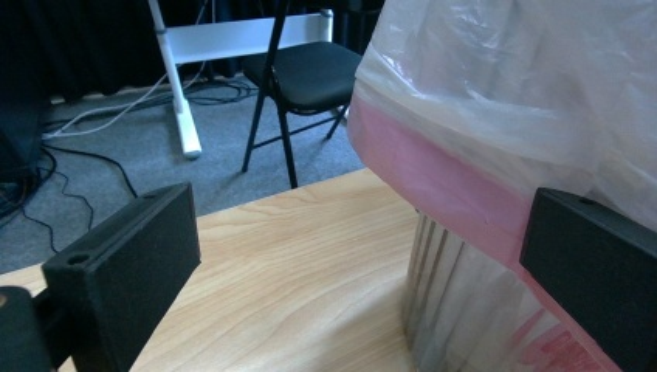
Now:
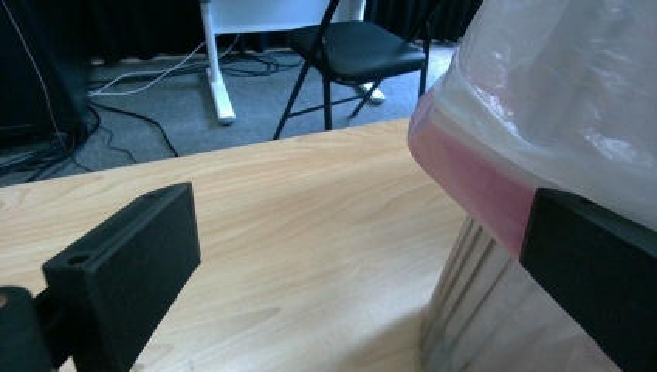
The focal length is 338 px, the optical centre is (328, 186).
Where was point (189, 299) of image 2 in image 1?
out of view
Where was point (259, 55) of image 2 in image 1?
[229, 80]
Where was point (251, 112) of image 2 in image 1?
[220, 143]
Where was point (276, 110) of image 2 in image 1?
[246, 139]
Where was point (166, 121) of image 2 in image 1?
[128, 160]
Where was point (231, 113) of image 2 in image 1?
[197, 147]
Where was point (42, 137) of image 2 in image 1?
out of view
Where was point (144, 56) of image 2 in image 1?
[107, 91]
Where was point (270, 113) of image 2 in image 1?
[239, 143]
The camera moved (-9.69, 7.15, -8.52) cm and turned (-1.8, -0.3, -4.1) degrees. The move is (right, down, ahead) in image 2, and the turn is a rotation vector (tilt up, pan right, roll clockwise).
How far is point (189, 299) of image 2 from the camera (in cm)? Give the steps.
In image 1: out of view, so can't triangulate
Estimated depth ~ 23.8 cm
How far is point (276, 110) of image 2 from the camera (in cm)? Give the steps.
In image 1: (246, 139)
Lens distortion: small
Without the rotation = (246, 139) rotated by (1.8, 0.3, 4.1) degrees = (251, 122)
Disparity in x = 251 - 276 = -25 px
Pixels from centre = 251 - 328 = -77 px
Depth = (focal length * move right - pixels from centre * move ahead) / disparity = (338 * (-9.69) - (-77) * (-8.52)) / (-25) = (-3275.22 - 656.04) / (-25) = -3931.26 / (-25) = 157.3 cm
